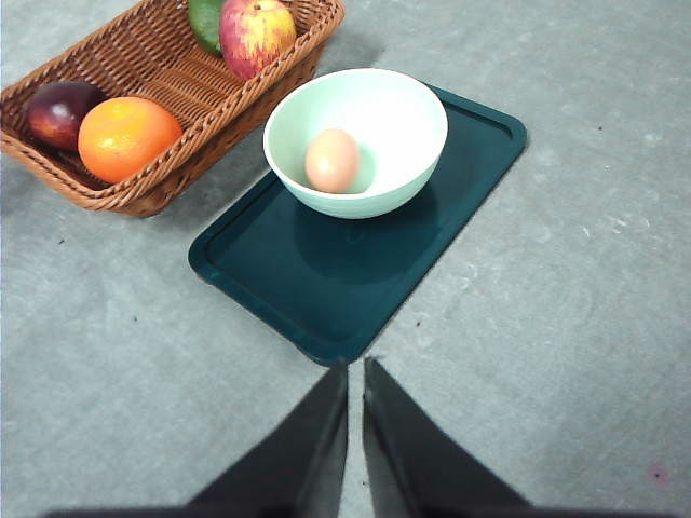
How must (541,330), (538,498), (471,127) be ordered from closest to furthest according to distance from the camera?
1. (538,498)
2. (541,330)
3. (471,127)

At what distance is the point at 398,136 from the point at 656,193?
20.1 centimetres

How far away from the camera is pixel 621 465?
0.276m

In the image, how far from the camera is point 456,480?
7.2 cm

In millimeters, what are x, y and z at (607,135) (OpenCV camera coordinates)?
(210, -102, 410)

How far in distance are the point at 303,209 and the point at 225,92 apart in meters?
0.168

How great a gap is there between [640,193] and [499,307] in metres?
0.150

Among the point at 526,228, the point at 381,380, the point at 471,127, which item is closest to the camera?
the point at 381,380

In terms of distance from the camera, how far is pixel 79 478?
0.979ft

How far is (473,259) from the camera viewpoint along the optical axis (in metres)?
0.357

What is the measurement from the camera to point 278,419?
307mm

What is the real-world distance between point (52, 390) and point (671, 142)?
1.644 ft

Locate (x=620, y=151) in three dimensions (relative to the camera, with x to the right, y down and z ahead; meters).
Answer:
(0.215, -0.086, 0.399)

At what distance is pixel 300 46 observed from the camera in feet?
1.357

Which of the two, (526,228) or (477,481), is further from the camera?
(526,228)

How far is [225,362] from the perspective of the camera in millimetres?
331

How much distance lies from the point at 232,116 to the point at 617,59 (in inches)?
14.07

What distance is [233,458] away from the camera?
29.7cm

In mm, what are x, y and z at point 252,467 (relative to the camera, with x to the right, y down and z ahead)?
(-16, 33, 76)

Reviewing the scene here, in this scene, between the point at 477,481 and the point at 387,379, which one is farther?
the point at 387,379

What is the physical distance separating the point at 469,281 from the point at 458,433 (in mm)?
106

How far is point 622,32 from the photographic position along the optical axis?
0.480 m

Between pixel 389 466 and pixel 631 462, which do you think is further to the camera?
pixel 631 462
